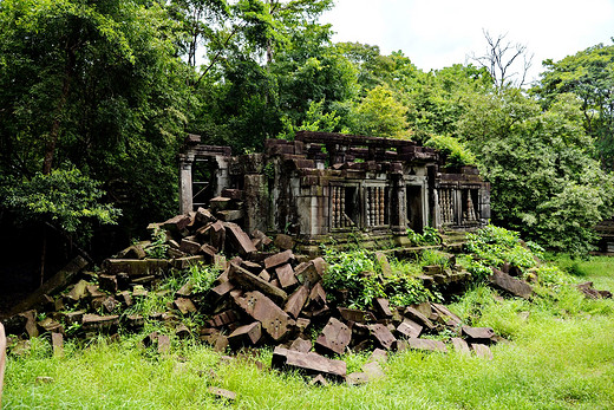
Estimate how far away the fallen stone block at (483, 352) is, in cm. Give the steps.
Edge pixels: (471, 348), (492, 353)
Physical size: about 33.0 cm
Size in pixels = sqrt((492 - 471)^2 + (353 - 348)^2) = 22 px
Focal length: about 350 px
Distance = focal length * physical size / size in pixels = 350 * 33.0 / 22 = 525.0 cm
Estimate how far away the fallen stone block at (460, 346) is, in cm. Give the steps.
Edge pixels: (451, 338), (470, 354)
Physical size: about 39.1 cm
Size in pixels = sqrt((470 - 451)^2 + (354 - 338)^2) = 25 px
Distance = focal length * physical size / size in pixels = 350 * 39.1 / 25 = 547.4 cm
